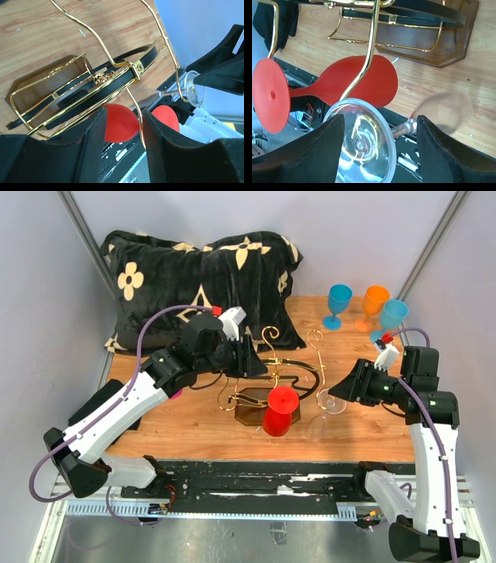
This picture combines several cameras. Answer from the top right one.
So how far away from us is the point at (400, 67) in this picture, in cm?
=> 45.2
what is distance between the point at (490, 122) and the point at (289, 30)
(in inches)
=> 24.8
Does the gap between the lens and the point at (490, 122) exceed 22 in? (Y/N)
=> N
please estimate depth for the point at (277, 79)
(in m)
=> 0.217
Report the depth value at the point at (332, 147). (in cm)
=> 12.4
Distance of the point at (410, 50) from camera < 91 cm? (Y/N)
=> Y
